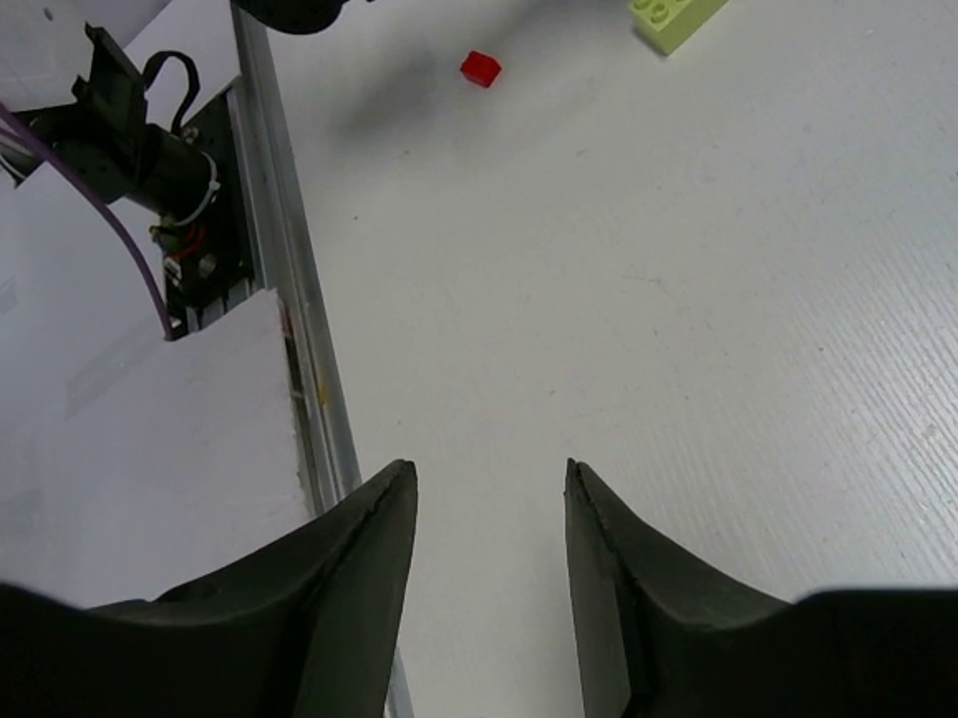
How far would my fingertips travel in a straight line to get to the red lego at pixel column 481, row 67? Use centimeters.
36.4 cm

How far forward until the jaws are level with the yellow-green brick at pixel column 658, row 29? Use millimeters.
298 mm

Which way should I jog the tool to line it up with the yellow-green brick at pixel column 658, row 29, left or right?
right

